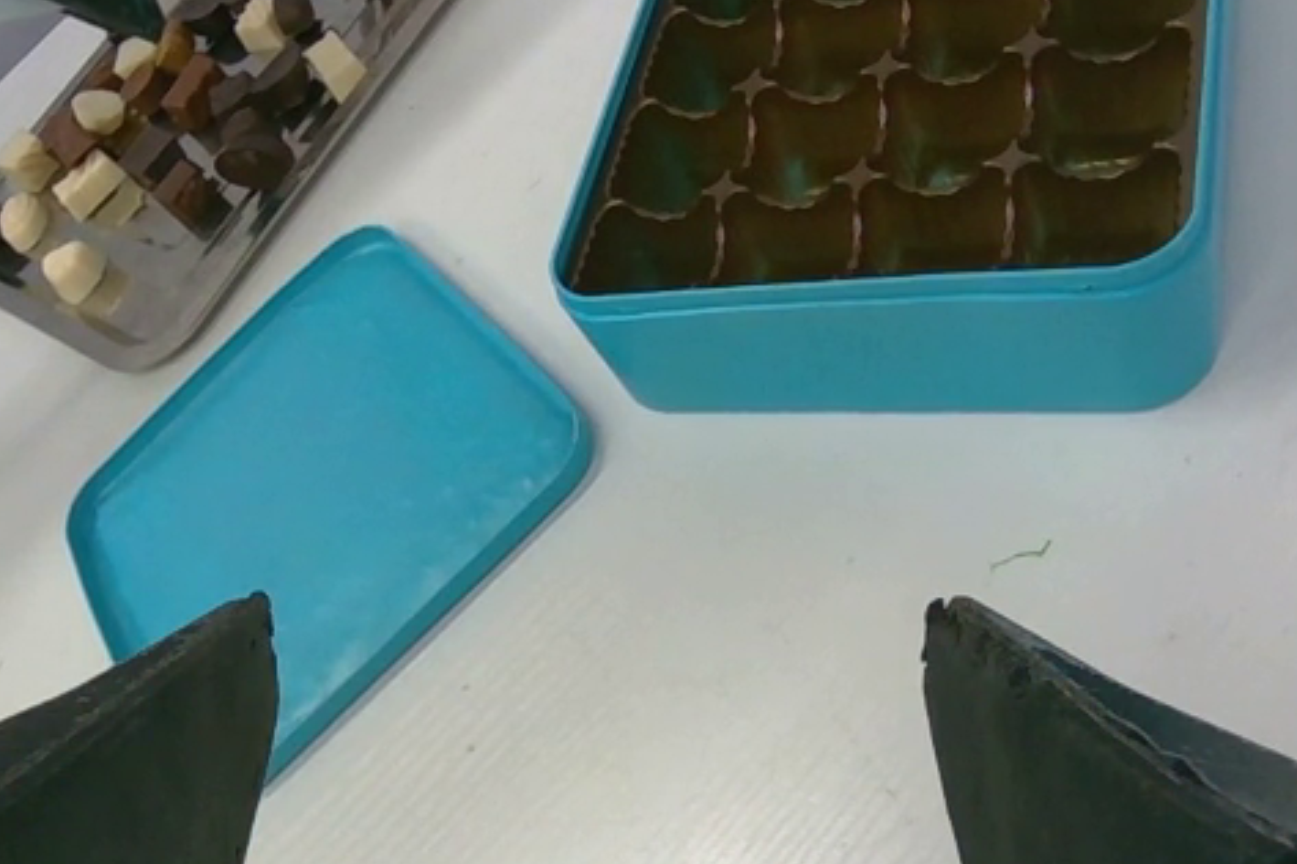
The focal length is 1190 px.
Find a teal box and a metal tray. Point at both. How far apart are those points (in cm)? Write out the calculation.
Teal box: pixel (892, 220), depth ≈ 33.4 cm
Metal tray: pixel (368, 9), depth ≈ 60.9 cm
Gap in the image plane ≈ 26.6 cm
Depth gap = 60.9 - 33.4 = 27.5 cm
Total distance = √(gap in the image plane² + depth gap²) = √(26.6² + 27.5²) = 38.3 cm
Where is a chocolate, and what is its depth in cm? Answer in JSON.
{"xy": [253, 154], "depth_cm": 55.1}
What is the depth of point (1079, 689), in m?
0.11
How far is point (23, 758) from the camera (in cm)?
9.2
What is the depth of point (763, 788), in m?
0.32
